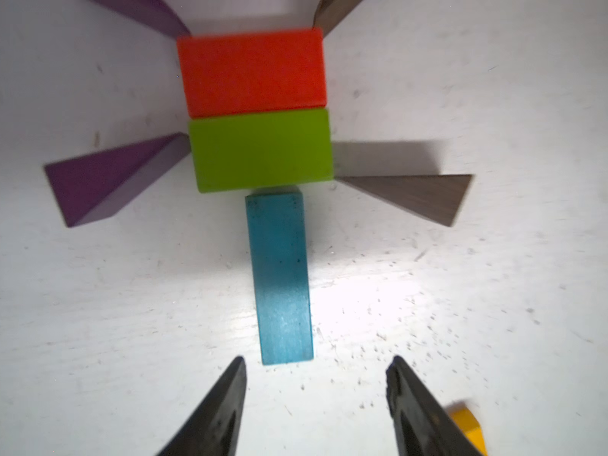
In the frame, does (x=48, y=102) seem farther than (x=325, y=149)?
Yes

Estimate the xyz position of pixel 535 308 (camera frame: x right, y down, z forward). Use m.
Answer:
(0.154, 0.050, 0.164)

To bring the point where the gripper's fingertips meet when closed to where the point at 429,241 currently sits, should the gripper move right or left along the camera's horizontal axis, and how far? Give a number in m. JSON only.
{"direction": "right", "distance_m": 0.072}

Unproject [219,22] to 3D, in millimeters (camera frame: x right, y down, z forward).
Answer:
(-42, -97, 128)

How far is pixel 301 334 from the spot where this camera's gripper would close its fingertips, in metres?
0.05

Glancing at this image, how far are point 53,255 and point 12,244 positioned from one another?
2.0 centimetres

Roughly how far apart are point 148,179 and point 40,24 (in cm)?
8.4

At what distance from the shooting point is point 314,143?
0.11 meters

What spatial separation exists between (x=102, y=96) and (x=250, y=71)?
0.08m

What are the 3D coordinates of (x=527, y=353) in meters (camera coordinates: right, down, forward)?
(0.153, 0.080, 0.170)

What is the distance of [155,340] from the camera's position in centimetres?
15.9

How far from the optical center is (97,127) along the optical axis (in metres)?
0.14

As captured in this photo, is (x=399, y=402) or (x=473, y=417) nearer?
(x=399, y=402)

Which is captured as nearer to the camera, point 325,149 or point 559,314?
point 325,149

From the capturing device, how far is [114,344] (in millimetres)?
158

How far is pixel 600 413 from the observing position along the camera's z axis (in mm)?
181

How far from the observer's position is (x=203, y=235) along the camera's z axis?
0.487 feet

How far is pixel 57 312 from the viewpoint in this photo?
15.3 cm

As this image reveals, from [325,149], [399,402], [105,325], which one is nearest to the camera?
[399,402]

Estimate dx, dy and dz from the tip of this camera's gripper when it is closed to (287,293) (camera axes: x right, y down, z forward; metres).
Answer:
(-0.014, -0.015, 0.045)

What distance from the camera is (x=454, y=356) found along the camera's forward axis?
16.8 cm

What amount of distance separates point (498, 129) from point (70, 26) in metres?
0.23

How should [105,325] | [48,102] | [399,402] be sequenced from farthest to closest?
[105,325]
[48,102]
[399,402]

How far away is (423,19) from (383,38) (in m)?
0.02

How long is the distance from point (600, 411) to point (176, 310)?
0.30m

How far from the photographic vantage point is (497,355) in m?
0.17

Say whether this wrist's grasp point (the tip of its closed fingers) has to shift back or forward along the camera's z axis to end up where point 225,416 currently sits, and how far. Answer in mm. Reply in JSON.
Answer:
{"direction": "back", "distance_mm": 20}
